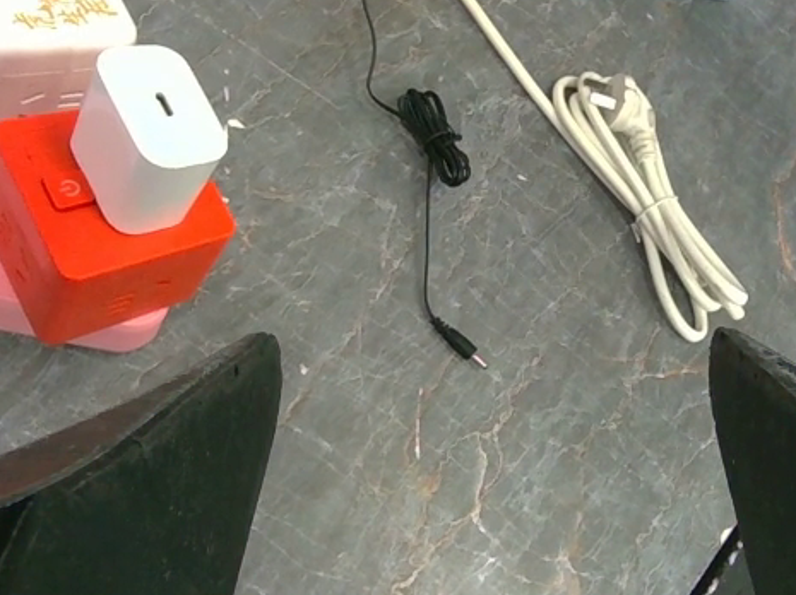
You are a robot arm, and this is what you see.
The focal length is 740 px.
**The white charger seen at <149, 139> width?
A: 2.8cm
B: 4.7cm
C: 7.8cm
D: 1.7cm**
B

**i need the depth for the white cube seen at <17, 16>
A: 41.9cm
B: 24.7cm**
B

**Estimate the distance between the camera and the red cube socket seen at <93, 276>.
A: 35.7cm
B: 56.5cm
C: 22.6cm**
C

**What distance is the white charger seen at <149, 139> from the camera at?
A: 46.4cm
B: 21.0cm
C: 31.2cm
D: 14.1cm**
B

